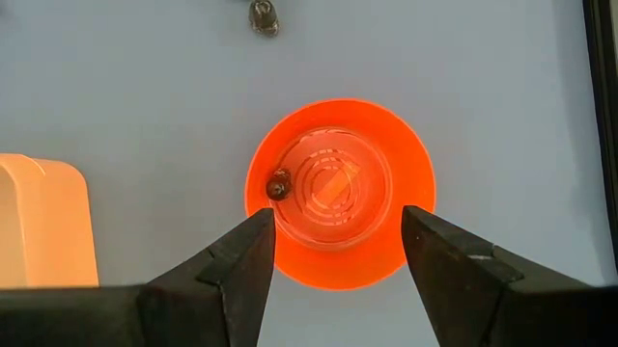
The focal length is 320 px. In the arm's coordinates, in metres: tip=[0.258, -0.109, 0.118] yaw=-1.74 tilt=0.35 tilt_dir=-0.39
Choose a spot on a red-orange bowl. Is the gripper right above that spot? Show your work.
Red-orange bowl: at (337, 193)
Going straight down, the gripper lands at: (309, 195)
Offset right in the image ≈ 0.020 m
Offset up in the image ≈ 0.001 m
Image right, in the arm's axes = (cos(yaw), sin(yaw)) = (cos(-1.74), sin(-1.74)) = (-0.168, -0.986)
Image up, in the arm's axes = (-sin(yaw), cos(yaw)) = (0.986, -0.168)
Move = offset right × image right + offset up × image up = 0.020 × (-0.168, -0.986) + 0.001 × (0.986, -0.168) = (-0.002, -0.020) m
New position = tip + move = (0.258, -0.109) + (-0.002, -0.020) = (0.256, -0.129) m
Length of the move = √((-0.002)² + (-0.020)²) = 0.02010 m
Lined up (within 0.02 m)? 0.02010 ≥ 0.02, so no
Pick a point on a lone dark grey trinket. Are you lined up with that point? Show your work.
Lone dark grey trinket: at (263, 15)
Going straight down, the gripper lands at: (309, 195)
Offset right in the image ≈ -0.034 m
Offset up in the image ≈ 0.120 m
Image right, in the arm's axes = (cos(yaw), sin(yaw)) = (cos(-1.74), sin(-1.74)) = (-0.168, -0.986)
Image up, in the arm's axes = (-sin(yaw), cos(yaw)) = (0.986, -0.168)
Move = offset right × image right + offset up × image up = -0.034 × (-0.168, -0.986) + 0.120 × (0.986, -0.168) = (0.124, 0.013) m
New position = tip + move = (0.258, -0.109) + (0.124, 0.013) = (0.382, -0.096) m
Length of the move = √(0.124² + 0.013²) = 0.125 m
Lined up (within 0.02 m)? 0.125 ≥ 0.02, so no
